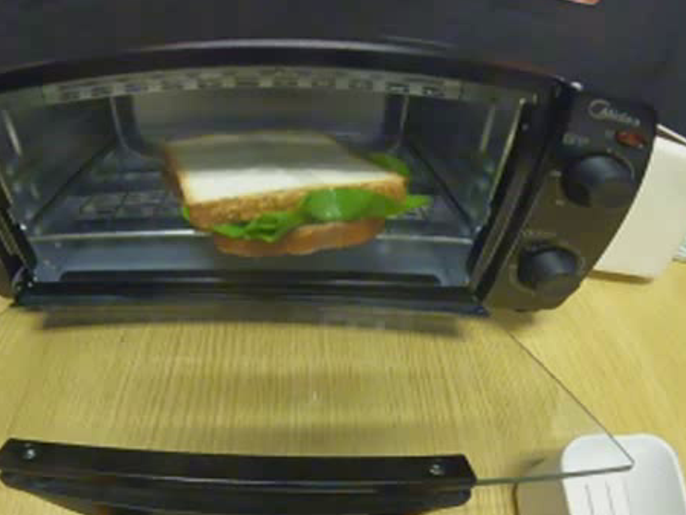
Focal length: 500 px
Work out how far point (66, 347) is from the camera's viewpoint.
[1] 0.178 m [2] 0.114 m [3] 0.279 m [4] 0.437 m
3

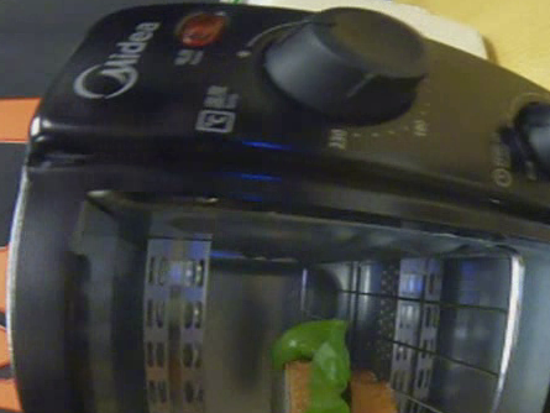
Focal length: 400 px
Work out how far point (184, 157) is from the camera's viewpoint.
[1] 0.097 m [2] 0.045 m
1

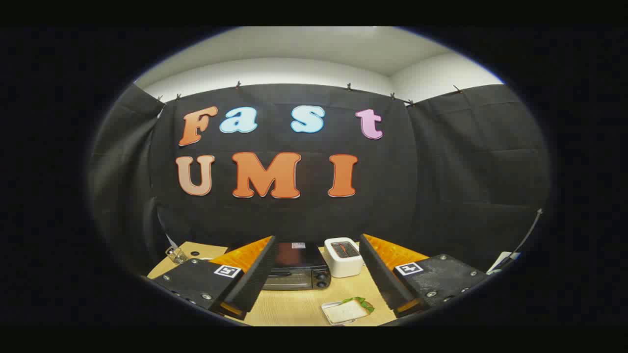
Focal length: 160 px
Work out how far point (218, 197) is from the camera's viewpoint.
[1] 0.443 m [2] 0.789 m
2

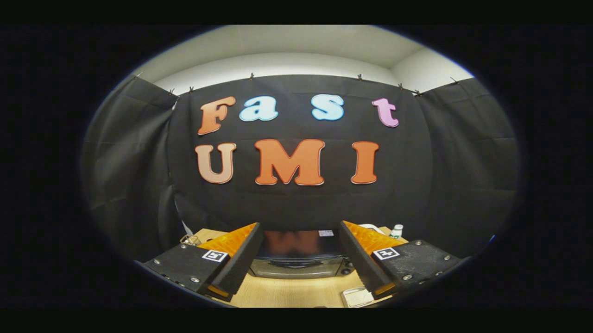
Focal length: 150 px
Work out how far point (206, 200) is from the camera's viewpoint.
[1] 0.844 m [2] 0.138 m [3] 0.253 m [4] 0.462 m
1

